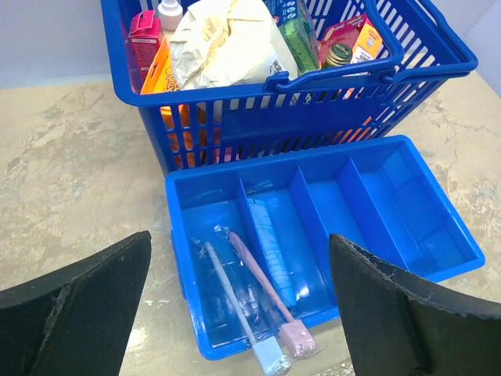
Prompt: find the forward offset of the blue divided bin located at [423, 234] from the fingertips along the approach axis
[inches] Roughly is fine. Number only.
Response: 6

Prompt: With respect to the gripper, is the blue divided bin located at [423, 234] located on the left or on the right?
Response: right

